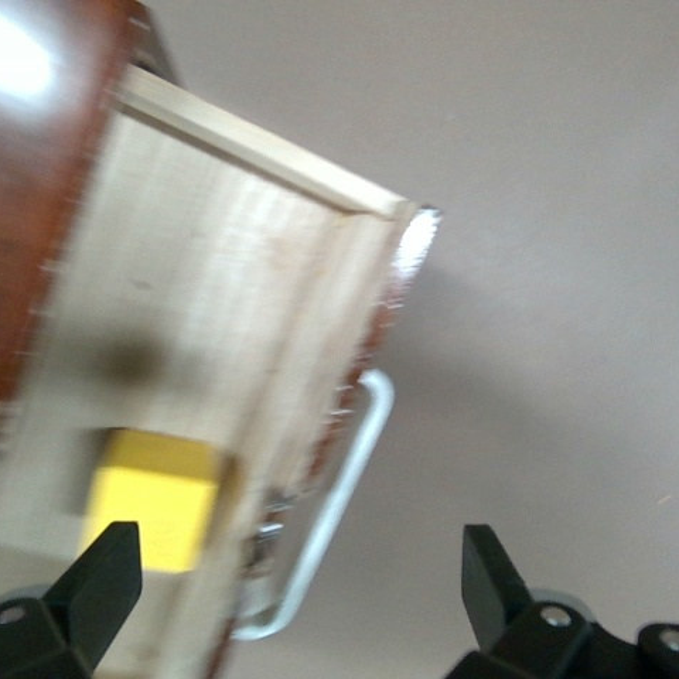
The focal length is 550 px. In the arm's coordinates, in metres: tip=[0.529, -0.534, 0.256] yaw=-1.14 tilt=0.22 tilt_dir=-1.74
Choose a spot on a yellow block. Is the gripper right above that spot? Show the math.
Yellow block: at (154, 515)
Going straight down, the gripper lands at: (269, 412)
Gap right in the image ~ -0.059 m
Gap up in the image ~ -0.039 m
Image right, in the arm's axes = (cos(yaw), sin(yaw)) = (cos(-1.14), sin(-1.14)) = (0.418, -0.909)
Image up, in the arm's axes = (-sin(yaw), cos(yaw)) = (0.909, 0.418)
Move = gap right * image right + gap up * image up = -0.059 * (0.418, -0.909) + (-0.039) * (0.909, 0.418) = (-0.060, 0.037) m
Goal = tip + move = (0.529, -0.534) + (-0.060, 0.037) = (0.469, -0.497) m
Length of the move = sqrt((-0.060)**2 + 0.037**2) = 0.070 m
Lined up (within 0.02 m)? 0.070 >= 0.02, so no
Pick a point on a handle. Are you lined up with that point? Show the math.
Handle: at (338, 511)
Going straight down, the gripper lands at: (269, 412)
Gap right in the image ~ 0.060 m
Gap up in the image ~ -0.137 m
Image right, in the arm's axes = (cos(yaw), sin(yaw)) = (cos(-1.14), sin(-1.14)) = (0.418, -0.909)
Image up, in the arm's axes = (-sin(yaw), cos(yaw)) = (0.909, 0.418)
Move = gap right * image right + gap up * image up = 0.060 * (0.418, -0.909) + (-0.137) * (0.909, 0.418) = (-0.099, -0.112) m
Goal = tip + move = (0.529, -0.534) + (-0.099, -0.112) = (0.430, -0.646) m
Length of the move = sqrt((-0.099)**2 + (-0.112)**2) = 0.149 m
Lined up (within 0.02 m)? 0.149 >= 0.02, so no
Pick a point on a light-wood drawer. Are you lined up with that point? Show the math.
Light-wood drawer: at (205, 340)
Going straight down, the gripper lands at: (269, 412)
Gap right in the image ~ -0.031 m
Gap up in the image ~ 0.037 m
Image right, in the arm's axes = (cos(yaw), sin(yaw)) = (cos(-1.14), sin(-1.14)) = (0.418, -0.909)
Image up, in the arm's axes = (-sin(yaw), cos(yaw)) = (0.909, 0.418)
Move = gap right * image right + gap up * image up = -0.031 * (0.418, -0.909) + 0.037 * (0.909, 0.418) = (0.021, 0.044) m
Goal = tip + move = (0.529, -0.534) + (0.021, 0.044) = (0.550, -0.490) m
Length of the move = sqrt(0.021**2 + 0.044**2) = 0.049 m
Lined up (within 0.02 m)? 0.049 >= 0.02, so no
